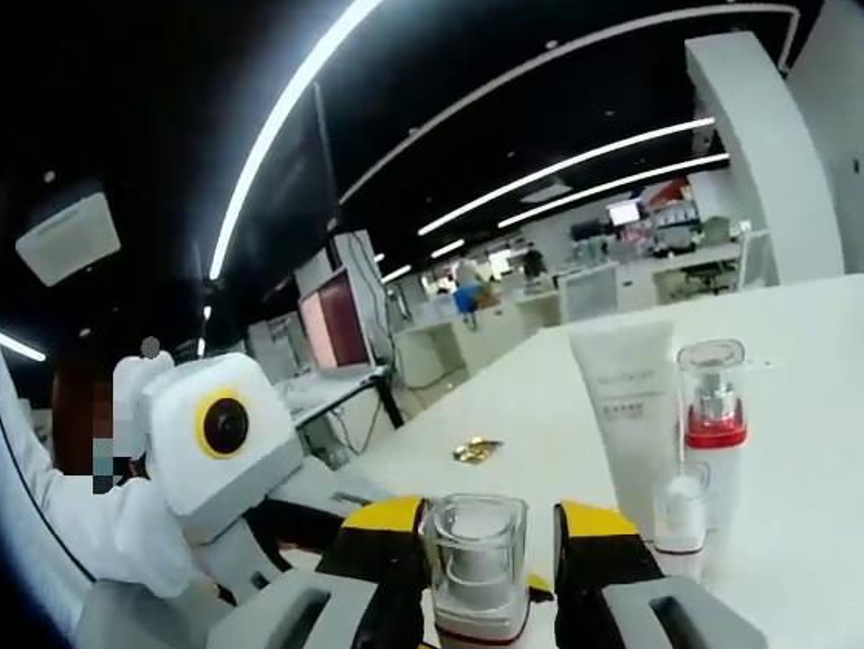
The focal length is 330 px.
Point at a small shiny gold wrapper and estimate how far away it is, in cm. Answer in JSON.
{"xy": [474, 451], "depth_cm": 48.5}
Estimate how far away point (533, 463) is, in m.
0.405
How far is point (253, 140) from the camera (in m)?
1.599
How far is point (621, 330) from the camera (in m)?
0.164
